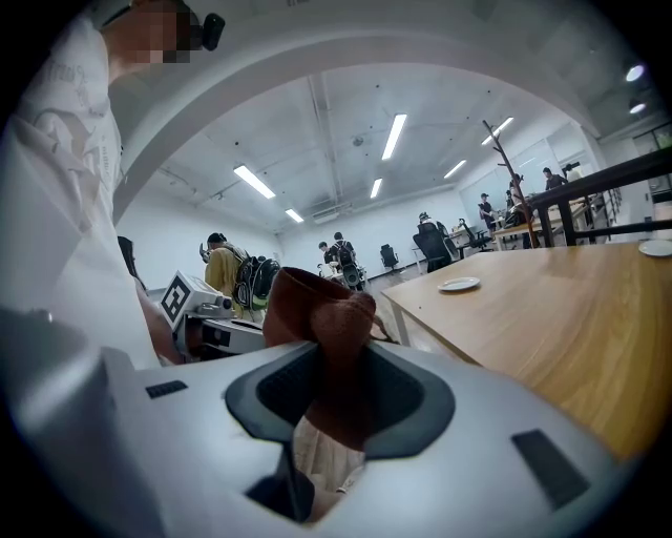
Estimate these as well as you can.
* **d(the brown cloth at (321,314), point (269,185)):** 4.17 m.
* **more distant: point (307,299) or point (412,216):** Point (412,216).
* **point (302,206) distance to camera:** 5.10 m.
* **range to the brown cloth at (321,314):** 0.10 m.
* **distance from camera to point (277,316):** 0.11 m.
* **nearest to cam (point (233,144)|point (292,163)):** Point (233,144).
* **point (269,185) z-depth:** 3.39 m.
